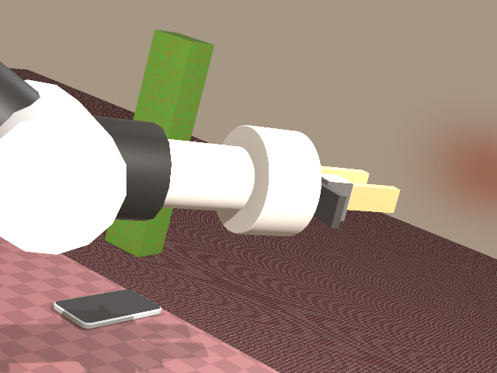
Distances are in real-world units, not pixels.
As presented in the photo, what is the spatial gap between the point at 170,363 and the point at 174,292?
2248mm

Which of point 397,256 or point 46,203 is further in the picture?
point 397,256

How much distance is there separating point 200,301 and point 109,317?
2175 millimetres

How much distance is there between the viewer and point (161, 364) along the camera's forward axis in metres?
1.042

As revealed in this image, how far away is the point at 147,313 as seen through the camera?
1.162m

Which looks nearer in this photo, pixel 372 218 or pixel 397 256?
pixel 397 256

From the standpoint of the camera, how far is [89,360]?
100.4 centimetres

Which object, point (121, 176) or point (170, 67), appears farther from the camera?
point (170, 67)

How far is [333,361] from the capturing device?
120.26 inches

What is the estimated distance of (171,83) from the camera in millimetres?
3405

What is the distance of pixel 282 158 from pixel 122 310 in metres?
0.629

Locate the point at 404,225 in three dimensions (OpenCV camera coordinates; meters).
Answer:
(0.944, 0.238, 5.345)

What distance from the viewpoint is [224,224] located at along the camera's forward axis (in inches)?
23.87

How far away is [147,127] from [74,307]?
0.626 meters

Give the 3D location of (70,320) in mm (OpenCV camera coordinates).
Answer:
(-221, 166, 1094)

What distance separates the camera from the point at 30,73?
7.036 meters

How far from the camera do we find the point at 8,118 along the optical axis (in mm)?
481
